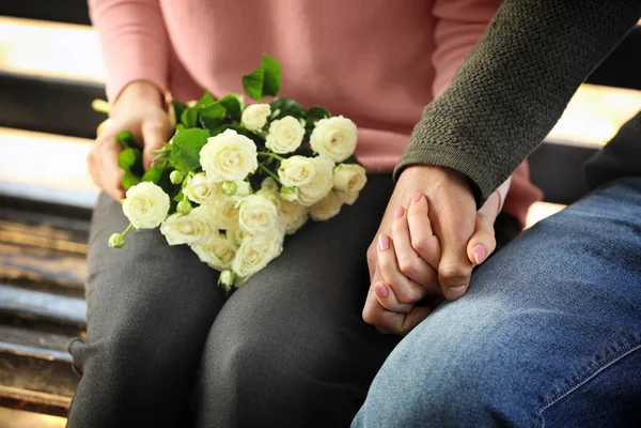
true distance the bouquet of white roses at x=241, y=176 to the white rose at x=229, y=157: 0.021 m.
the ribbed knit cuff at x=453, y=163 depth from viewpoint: 0.872 m.
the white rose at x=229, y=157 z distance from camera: 0.878 m.
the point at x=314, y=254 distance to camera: 0.955 m.
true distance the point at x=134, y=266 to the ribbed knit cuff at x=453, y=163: 0.327 m.
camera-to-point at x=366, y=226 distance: 0.995 m.
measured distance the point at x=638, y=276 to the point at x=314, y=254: 0.304 m.
